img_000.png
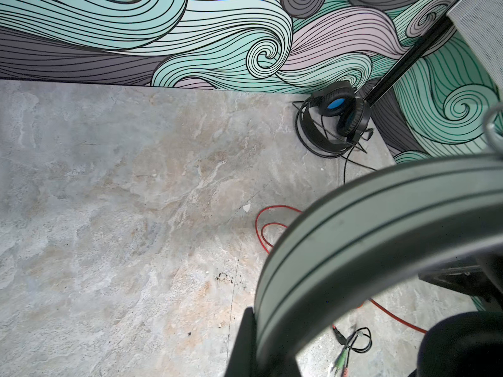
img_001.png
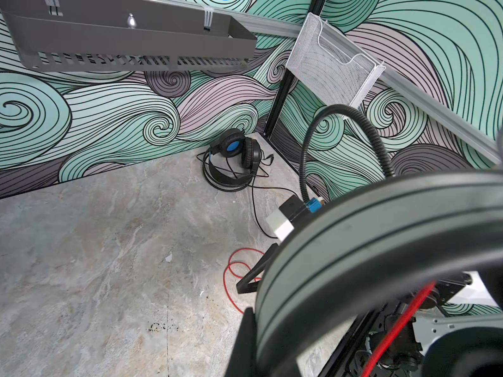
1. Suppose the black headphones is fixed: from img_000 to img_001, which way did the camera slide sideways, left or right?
Right.
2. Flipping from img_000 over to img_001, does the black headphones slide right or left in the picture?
Left.
